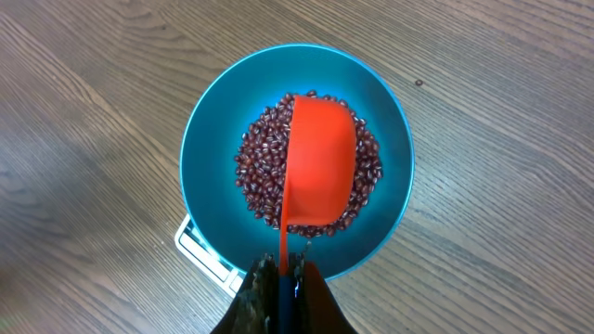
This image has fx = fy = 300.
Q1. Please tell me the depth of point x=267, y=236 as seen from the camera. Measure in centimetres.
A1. 25.8

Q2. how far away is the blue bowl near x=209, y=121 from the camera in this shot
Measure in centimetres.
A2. 24.1

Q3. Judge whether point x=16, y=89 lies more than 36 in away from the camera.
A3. No.

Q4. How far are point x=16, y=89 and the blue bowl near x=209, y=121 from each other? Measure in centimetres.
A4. 36.5

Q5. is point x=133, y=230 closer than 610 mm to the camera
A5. Yes.

